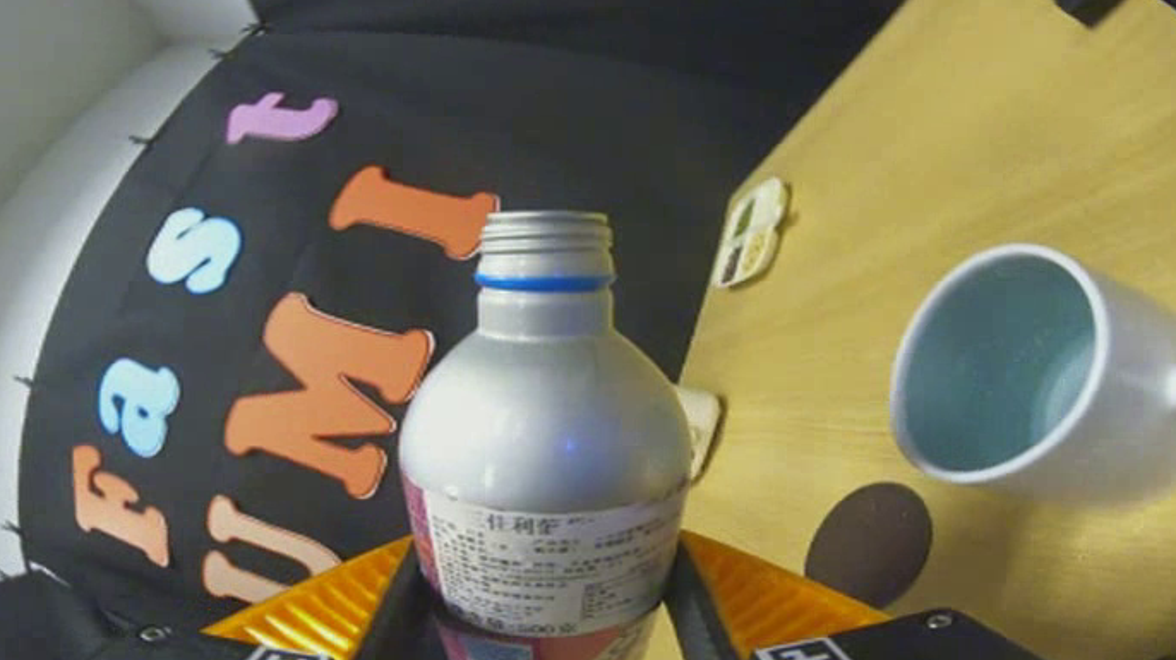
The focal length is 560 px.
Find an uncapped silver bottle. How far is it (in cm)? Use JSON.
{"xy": [539, 441], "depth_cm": 9.8}
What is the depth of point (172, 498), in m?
0.859
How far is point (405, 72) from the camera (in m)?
0.948
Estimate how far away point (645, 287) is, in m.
0.872
